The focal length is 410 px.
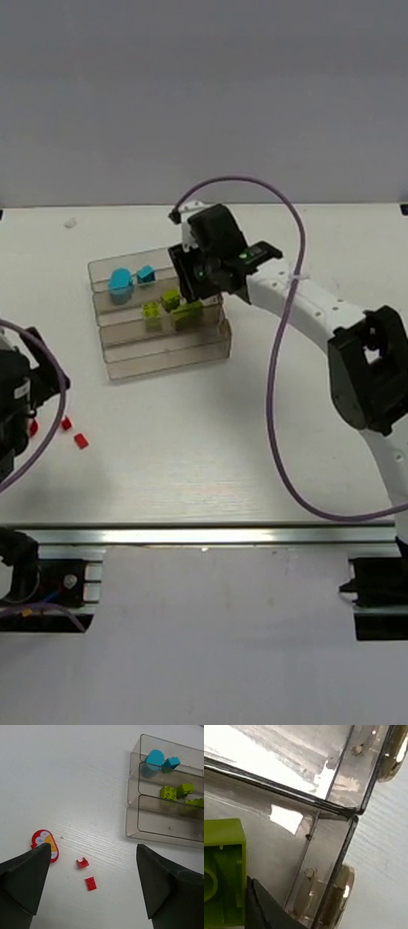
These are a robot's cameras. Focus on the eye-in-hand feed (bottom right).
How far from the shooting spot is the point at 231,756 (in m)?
0.214

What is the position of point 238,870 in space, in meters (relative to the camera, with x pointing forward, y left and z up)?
(0.136, 0.022, -0.014)

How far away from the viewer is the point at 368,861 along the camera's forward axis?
0.230m

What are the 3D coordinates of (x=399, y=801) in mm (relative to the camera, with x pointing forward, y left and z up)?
(231, -47, 13)

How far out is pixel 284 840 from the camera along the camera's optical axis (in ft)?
0.724

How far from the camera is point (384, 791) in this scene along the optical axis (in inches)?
9.02

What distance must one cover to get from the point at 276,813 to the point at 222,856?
8.5 cm

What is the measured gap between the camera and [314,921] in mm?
179

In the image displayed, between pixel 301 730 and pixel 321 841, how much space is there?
0.061 metres

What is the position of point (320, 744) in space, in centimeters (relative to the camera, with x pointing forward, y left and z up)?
(22.1, -0.7, 4.3)

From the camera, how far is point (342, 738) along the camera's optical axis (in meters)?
0.224

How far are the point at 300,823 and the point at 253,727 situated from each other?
2.19 inches

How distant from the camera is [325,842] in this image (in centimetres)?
18.7

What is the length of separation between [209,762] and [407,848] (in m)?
0.123

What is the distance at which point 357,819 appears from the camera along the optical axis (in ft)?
0.524

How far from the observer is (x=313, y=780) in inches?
8.73
